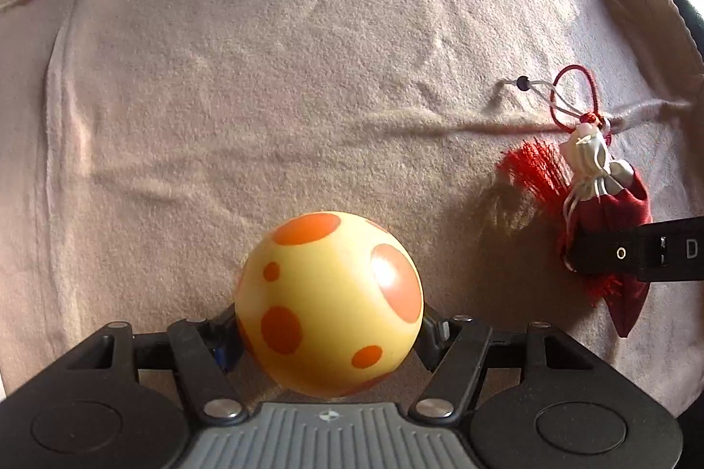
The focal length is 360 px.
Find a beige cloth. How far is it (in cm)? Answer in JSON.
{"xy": [197, 79], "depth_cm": 18.4}
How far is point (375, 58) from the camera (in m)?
0.20
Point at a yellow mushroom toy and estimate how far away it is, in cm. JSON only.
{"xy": [329, 294], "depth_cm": 9.1}
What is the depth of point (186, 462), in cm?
4.5
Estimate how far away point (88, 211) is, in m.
0.17
